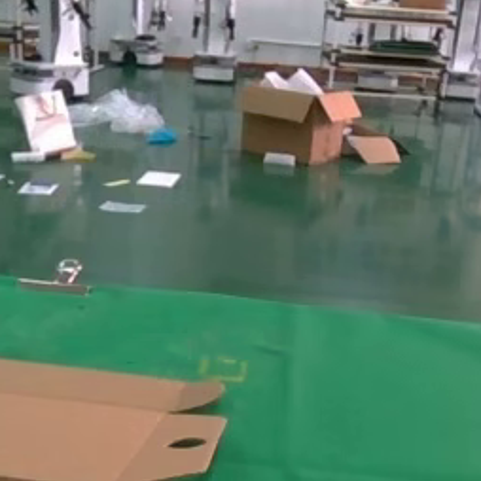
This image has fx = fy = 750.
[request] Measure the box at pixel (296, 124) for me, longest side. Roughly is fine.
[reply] ~0.57m
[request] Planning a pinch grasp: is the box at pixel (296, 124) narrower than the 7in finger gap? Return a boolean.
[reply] false
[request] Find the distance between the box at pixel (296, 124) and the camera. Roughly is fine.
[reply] ~4.08m
